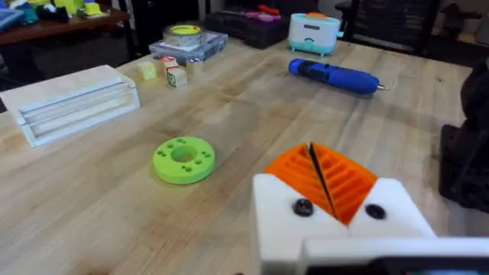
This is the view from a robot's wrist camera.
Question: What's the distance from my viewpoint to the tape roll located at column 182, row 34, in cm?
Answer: 70.3 cm

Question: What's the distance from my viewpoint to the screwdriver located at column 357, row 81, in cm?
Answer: 59.7 cm

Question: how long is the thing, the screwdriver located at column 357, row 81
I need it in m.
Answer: 0.228 m

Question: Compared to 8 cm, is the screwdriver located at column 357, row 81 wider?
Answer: No

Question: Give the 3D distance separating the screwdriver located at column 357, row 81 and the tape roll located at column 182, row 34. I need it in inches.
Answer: 17.1 in

